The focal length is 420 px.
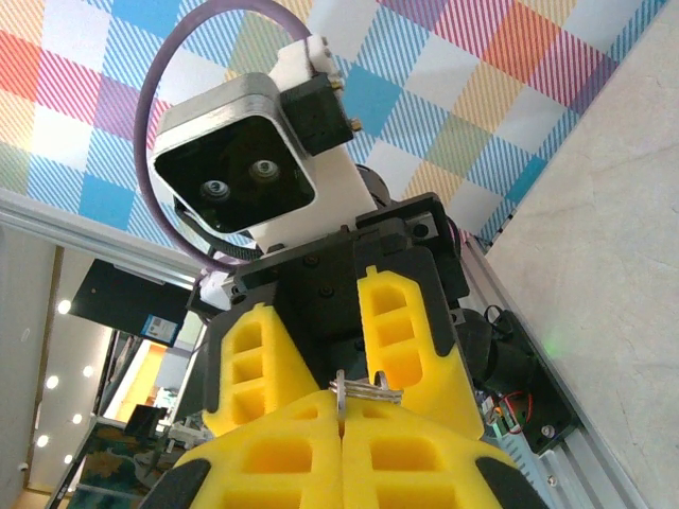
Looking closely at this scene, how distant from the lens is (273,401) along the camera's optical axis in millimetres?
123

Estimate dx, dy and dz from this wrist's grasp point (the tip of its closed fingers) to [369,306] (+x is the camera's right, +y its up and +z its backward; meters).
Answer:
(0.010, 0.019, -0.038)

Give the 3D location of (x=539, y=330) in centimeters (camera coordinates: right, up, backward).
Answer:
(27.3, -9.9, -55.1)

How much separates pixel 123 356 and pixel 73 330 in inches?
22.06

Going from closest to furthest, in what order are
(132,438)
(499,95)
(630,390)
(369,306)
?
(369,306) → (630,390) → (499,95) → (132,438)

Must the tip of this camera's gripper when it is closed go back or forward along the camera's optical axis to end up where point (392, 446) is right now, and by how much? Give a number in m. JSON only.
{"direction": "back", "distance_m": 0.020}

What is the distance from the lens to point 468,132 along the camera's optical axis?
703 millimetres

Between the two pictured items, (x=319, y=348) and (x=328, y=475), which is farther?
(x=319, y=348)

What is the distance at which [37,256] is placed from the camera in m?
3.631

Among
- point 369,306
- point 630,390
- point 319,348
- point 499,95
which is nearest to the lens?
point 369,306

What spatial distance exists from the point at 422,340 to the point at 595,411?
43.0 cm

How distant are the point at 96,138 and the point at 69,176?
9.5 centimetres

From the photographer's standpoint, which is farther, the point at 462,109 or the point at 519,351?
the point at 462,109

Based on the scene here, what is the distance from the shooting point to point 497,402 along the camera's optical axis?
1.801 feet

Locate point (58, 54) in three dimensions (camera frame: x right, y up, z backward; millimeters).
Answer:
(-429, 314, -643)

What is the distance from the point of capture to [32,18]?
619mm

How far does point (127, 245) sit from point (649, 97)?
34.30 inches

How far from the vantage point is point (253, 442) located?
7.1cm

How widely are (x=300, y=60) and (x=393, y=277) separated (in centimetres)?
7.4

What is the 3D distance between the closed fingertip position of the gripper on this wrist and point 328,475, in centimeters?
3.2

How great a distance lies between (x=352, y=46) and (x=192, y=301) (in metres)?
0.445

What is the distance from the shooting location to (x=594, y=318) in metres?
0.479

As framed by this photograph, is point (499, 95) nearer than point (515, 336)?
No

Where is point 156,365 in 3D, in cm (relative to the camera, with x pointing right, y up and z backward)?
(-194.1, -119.3, -452.2)

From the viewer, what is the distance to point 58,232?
30.96 inches

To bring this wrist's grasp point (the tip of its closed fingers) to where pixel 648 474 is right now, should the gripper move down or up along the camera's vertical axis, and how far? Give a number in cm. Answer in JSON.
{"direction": "down", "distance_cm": 16.1}

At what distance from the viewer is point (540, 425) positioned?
482mm
